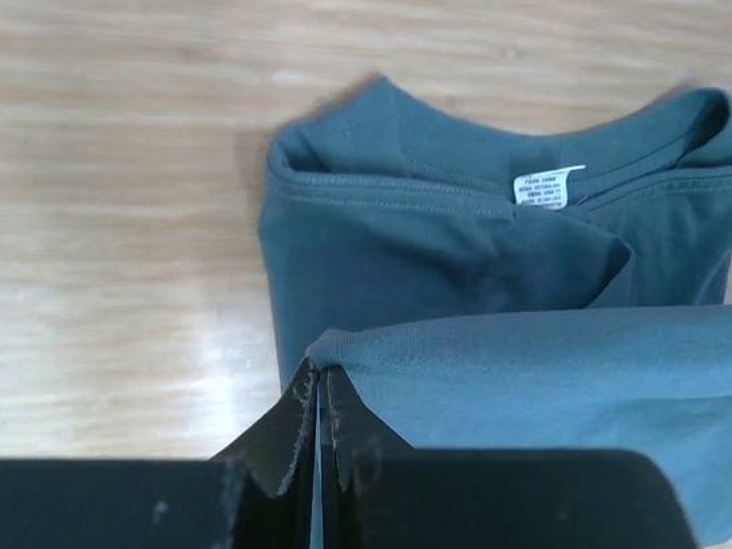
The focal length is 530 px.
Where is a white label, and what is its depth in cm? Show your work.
Pixel: (543, 188)
Edges: (547, 172), (554, 209)
Size in the image = √((554 − 547)² + (209 − 172)²) = 38 px
True size ≈ 1.7 cm
Distance = focal length × true size / size in the image = 530 × 1.7 / 38 = 23.7 cm
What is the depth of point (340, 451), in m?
0.081
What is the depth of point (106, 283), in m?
0.205
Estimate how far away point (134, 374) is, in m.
0.218
